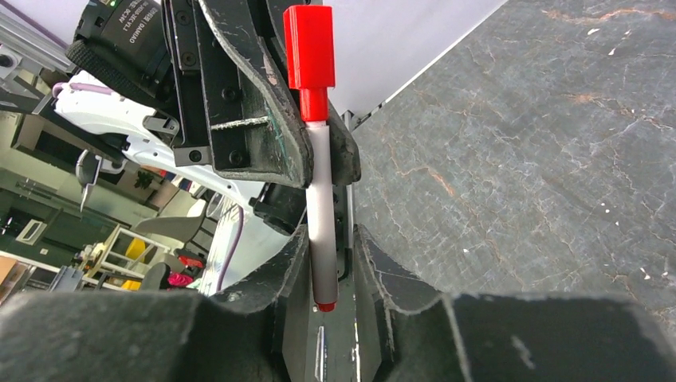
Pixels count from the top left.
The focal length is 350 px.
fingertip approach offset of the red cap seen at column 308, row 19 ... 3 cm
